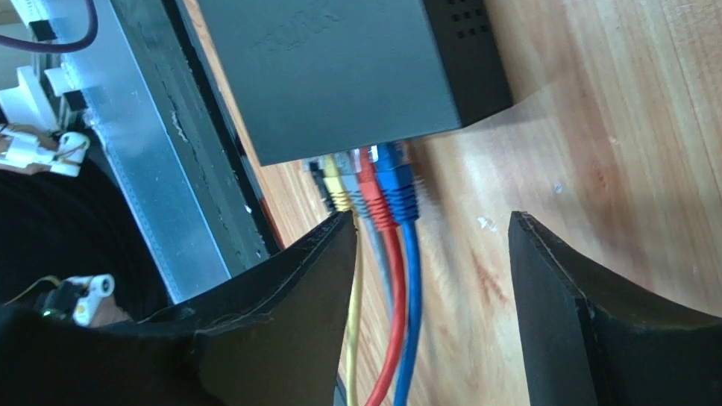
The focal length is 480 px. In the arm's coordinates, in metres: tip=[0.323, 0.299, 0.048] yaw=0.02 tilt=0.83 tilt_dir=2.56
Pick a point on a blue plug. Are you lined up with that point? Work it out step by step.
Blue plug: pixel (400, 186)
Going straight down, the gripper lands at: (496, 184)
Gap right in the picture ~ -0.034 m
Gap up in the picture ~ -0.006 m
Picture right, in the arm's axes = (cos(yaw), sin(yaw)) = (cos(0.02), sin(0.02)) = (1.000, 0.020)
Picture up, in the arm's axes = (-sin(yaw), cos(yaw)) = (-0.020, 1.000)
Move = gap right * picture right + gap up * picture up = -0.034 * (1.000, 0.020) + (-0.006) * (-0.020, 1.000) = (-0.034, -0.007) m
Target = tip + move = (0.323, 0.299) + (-0.034, -0.007) = (0.289, 0.292) m
Length of the move = sqrt((-0.034)**2 + (-0.007)**2) = 0.035 m
Lined up (within 0.02 m)? 0.035 >= 0.02, so no
